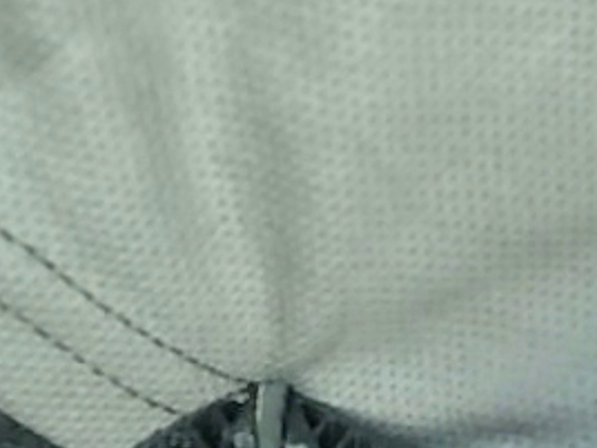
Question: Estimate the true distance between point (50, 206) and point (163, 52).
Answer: I'd say 22 mm.

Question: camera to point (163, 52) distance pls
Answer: It's roughly 115 mm from the lens.

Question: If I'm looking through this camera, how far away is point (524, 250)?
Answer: Approximately 116 mm.

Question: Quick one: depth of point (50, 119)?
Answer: The camera is 118 mm from point (50, 119).

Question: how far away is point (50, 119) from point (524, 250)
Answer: Roughly 57 mm in a straight line.

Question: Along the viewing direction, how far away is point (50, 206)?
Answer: Depth: 120 mm.

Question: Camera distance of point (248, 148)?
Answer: 117 mm from the camera.

